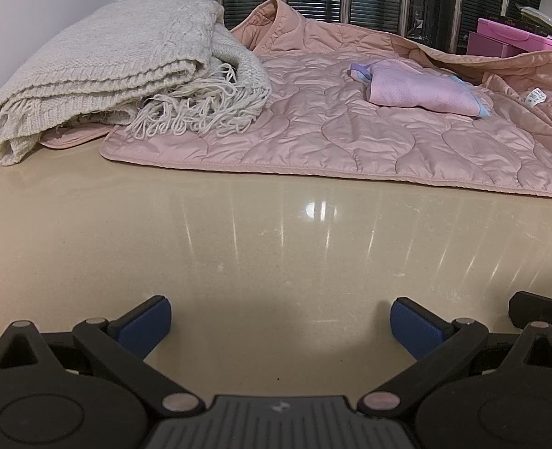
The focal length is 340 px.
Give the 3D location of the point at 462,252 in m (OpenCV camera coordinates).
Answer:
(0.113, 0.018, 0.187)

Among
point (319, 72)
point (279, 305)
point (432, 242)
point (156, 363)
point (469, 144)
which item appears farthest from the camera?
point (319, 72)

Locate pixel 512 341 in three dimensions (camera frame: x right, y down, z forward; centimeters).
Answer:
(6.4, 3.2, 7.3)

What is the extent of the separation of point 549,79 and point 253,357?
1.986 ft

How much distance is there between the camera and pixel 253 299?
164 mm

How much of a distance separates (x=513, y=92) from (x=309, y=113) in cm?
34.6

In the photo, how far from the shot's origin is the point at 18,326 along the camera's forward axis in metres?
0.076

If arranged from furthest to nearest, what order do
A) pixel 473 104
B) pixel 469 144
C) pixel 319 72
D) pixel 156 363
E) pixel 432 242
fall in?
pixel 319 72 > pixel 473 104 > pixel 469 144 > pixel 432 242 > pixel 156 363

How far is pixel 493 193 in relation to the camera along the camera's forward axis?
0.240 meters

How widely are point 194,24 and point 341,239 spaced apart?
11.24 inches

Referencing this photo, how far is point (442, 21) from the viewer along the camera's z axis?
64.4cm

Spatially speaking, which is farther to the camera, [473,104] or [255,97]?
[473,104]

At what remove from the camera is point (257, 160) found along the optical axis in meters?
0.261

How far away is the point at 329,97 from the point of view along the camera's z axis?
38.2 cm

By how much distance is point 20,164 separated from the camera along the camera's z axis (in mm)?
286

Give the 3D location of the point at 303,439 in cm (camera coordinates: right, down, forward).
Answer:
(0.5, 3.7, 5.1)

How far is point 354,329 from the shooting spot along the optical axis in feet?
0.487

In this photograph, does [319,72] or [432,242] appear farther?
[319,72]

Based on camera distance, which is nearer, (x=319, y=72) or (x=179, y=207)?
(x=179, y=207)

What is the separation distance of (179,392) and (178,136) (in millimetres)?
257

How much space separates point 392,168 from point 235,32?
0.465m

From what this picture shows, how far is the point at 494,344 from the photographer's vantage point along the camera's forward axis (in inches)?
2.93

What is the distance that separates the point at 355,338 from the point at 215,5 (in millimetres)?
469
